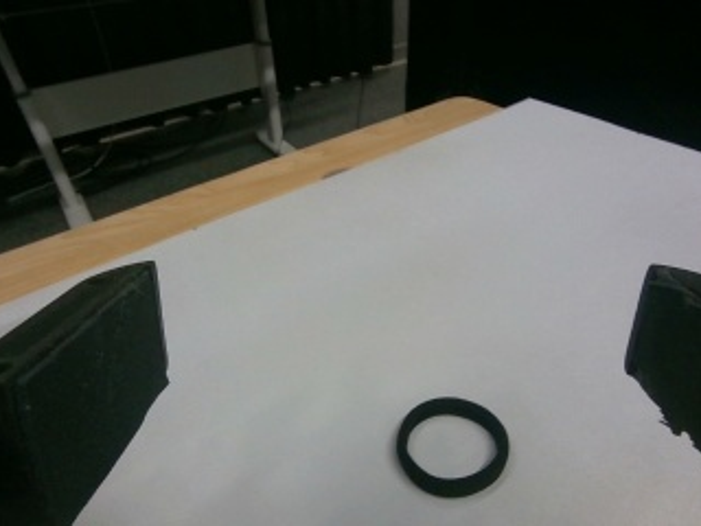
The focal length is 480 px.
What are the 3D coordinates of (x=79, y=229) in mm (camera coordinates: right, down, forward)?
(-227, -29, 397)

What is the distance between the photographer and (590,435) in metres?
0.214

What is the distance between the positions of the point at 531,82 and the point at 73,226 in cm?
138.4

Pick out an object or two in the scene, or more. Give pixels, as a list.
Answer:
- ring (452,448)

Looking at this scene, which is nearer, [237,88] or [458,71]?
[458,71]

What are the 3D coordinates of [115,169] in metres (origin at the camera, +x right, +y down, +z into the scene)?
(-0.897, -0.355, 1.803)

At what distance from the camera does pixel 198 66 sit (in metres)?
1.666

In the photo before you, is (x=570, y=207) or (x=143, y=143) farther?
(x=143, y=143)

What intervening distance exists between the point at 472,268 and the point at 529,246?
0.048 metres

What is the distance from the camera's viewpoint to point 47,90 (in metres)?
1.445

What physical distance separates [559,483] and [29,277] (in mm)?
367

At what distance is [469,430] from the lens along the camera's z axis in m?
0.218

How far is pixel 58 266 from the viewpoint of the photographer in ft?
1.177

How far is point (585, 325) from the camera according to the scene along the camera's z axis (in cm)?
26.6

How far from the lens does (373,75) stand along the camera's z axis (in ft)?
8.452

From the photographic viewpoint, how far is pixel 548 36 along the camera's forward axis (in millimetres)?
1039

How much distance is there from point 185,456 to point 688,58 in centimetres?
95.1

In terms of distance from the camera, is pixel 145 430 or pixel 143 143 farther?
pixel 143 143
